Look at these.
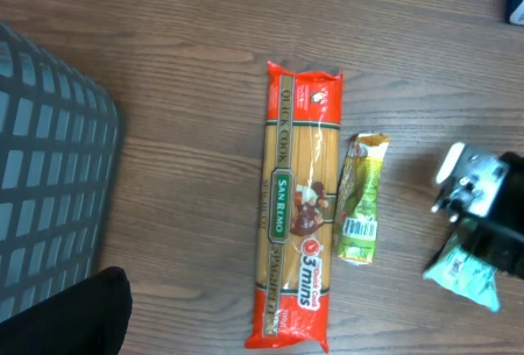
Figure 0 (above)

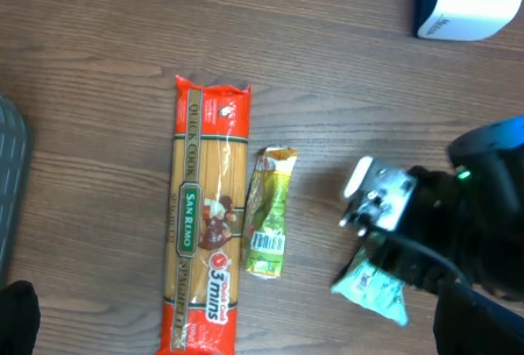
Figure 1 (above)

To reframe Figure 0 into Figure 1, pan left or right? Right.
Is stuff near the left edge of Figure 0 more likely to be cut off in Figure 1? Yes.
